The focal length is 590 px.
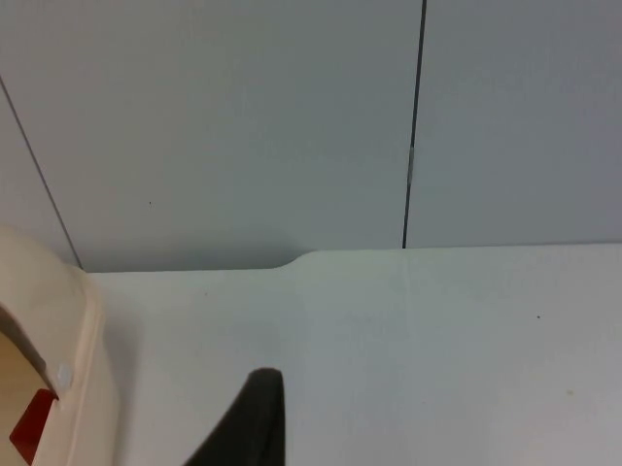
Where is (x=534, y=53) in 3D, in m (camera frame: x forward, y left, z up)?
(0.521, -0.195, 0.171)

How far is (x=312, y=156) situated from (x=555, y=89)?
0.234 meters

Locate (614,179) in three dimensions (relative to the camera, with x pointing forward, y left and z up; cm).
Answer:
(61.9, -31.5, 7.3)

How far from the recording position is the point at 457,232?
0.677 metres

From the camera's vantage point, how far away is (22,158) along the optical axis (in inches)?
24.17

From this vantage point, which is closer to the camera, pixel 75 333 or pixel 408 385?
pixel 75 333

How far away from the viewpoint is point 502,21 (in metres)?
0.501

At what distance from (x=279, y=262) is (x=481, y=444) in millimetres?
316

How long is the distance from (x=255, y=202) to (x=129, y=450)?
0.278 m

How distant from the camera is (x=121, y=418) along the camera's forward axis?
0.551 metres

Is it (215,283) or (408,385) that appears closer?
(408,385)

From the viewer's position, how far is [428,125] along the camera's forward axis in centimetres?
57.5

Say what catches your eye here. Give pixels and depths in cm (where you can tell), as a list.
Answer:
- red block (35, 424)
- grey partition wall (293, 116): 57.0 cm

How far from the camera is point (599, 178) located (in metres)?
0.618

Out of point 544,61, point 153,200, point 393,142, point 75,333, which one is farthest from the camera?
point 153,200

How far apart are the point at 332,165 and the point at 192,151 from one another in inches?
5.63

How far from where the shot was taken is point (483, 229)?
2.206 feet

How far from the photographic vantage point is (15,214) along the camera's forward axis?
0.670 m
